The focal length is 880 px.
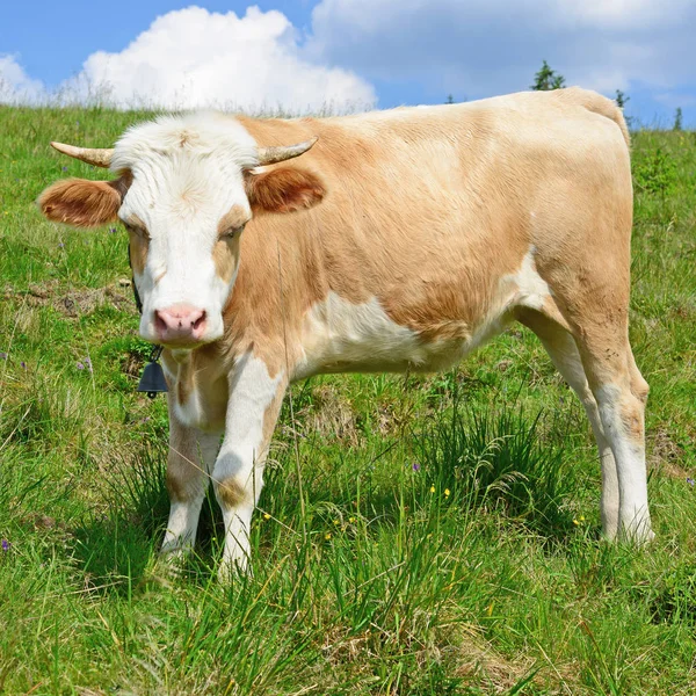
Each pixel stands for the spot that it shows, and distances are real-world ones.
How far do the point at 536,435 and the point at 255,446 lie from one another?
7.11 feet

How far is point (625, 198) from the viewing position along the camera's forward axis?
17.5ft

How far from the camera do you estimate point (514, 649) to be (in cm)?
342

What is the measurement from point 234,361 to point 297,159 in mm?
1104

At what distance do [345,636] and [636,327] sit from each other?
4.82 meters

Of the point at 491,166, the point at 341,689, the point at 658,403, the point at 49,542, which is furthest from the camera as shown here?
the point at 658,403

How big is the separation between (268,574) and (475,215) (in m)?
2.37

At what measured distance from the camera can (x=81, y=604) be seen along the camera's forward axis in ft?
11.7

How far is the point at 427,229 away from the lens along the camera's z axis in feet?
15.7

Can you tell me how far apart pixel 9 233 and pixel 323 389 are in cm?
355

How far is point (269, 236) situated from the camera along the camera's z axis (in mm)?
4449

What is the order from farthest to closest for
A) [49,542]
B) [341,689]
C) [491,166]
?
[491,166] > [49,542] > [341,689]

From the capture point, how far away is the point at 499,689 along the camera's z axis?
3.15m

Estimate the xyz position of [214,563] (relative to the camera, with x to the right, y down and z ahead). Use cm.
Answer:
(-63, 102, 418)

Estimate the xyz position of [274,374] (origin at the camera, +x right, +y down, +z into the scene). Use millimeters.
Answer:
(-357, 127, 4289)

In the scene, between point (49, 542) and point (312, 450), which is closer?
point (49, 542)

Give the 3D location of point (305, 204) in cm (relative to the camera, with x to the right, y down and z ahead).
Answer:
(-20, -68, 418)

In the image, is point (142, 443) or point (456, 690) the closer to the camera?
point (456, 690)

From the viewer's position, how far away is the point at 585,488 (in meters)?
5.54

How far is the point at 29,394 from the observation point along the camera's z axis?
5598 millimetres

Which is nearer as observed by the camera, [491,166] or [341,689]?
[341,689]

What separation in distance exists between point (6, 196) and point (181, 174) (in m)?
6.01

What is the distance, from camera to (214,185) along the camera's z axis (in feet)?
12.6
